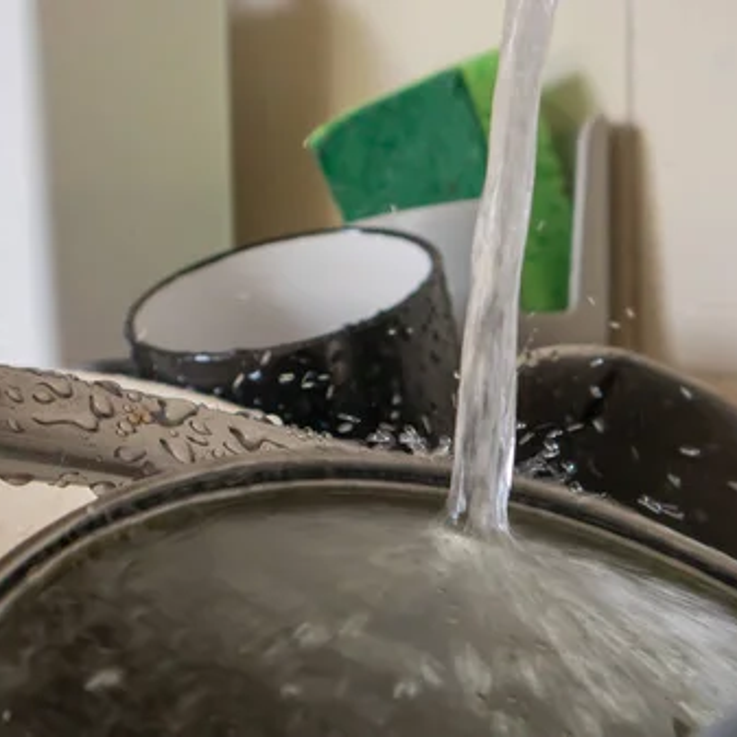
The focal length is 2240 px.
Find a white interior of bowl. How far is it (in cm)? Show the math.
Position in the image: (283, 291)
Opposite edges: (134, 326), (429, 259)
Size in pixels = √((429 - 134)² + (326 - 259)²) = 303 px
Actual size ≈ 9.9 cm
Distance from the camera = focal length · actual size / size in pixels = 2240 · 9.9 / 303 = 73.2 cm
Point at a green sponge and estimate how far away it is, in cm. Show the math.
Position in the image: (447, 167)
Opposite edges: (351, 112), (569, 237)
Size in pixels = √((569 - 351)² + (237 - 112)²) = 251 px
Actual size ≈ 8.4 cm
Distance from the camera = focal length · actual size / size in pixels = 2240 · 8.4 / 251 = 75.0 cm
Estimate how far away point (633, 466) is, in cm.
64.6
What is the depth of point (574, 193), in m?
0.73
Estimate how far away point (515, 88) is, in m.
0.49
